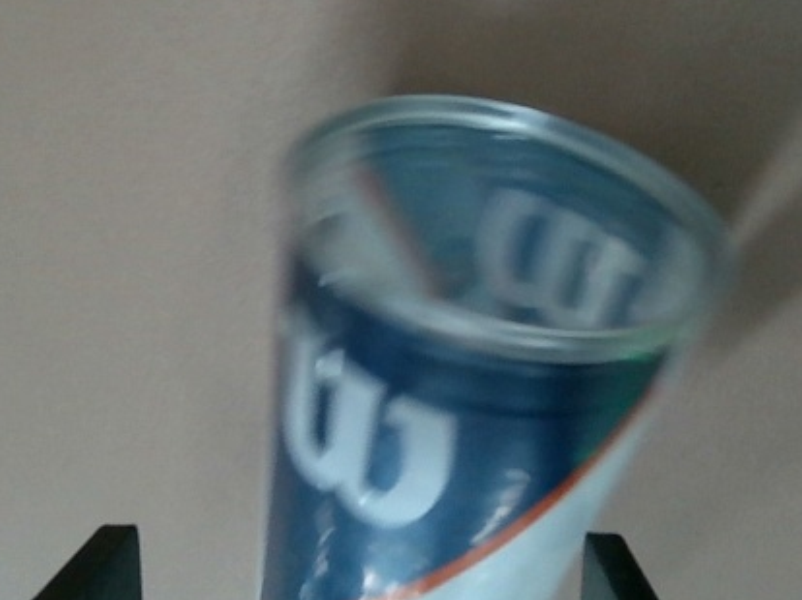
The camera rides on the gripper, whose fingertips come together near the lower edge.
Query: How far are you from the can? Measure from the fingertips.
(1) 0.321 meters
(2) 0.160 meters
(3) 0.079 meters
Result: (3)
